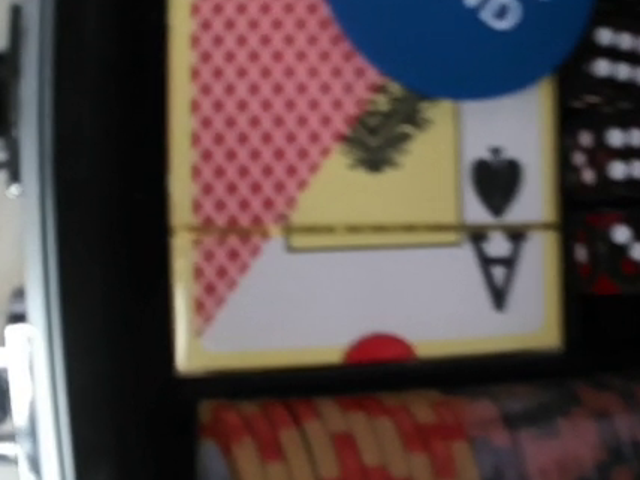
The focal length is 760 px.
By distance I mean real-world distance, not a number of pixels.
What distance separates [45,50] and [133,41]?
1.4 centimetres

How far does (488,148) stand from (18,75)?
75 millimetres

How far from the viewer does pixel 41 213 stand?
109 millimetres

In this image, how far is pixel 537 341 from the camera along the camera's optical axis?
12.6 centimetres

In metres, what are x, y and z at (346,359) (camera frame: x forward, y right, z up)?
(0.122, 0.004, -0.019)

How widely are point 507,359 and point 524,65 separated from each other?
0.050 metres

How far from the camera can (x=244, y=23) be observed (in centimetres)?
11.9

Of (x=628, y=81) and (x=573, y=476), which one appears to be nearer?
(x=573, y=476)

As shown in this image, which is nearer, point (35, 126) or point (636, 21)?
point (35, 126)

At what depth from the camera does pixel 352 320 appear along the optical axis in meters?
0.122

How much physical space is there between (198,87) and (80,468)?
60 millimetres

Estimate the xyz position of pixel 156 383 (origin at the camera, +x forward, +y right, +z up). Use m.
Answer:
(0.119, -0.026, -0.023)

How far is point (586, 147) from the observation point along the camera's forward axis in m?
0.133

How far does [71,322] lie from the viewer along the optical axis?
4.32 inches

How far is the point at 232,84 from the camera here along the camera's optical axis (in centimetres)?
11.9

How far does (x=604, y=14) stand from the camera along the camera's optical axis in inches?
5.17

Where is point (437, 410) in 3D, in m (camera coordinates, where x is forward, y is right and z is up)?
(0.117, 0.018, -0.027)

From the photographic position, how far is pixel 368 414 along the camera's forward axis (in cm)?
11.6

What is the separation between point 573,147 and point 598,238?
1.7 cm

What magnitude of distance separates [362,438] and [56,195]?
5.8 centimetres

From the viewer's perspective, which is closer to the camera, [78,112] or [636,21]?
[78,112]
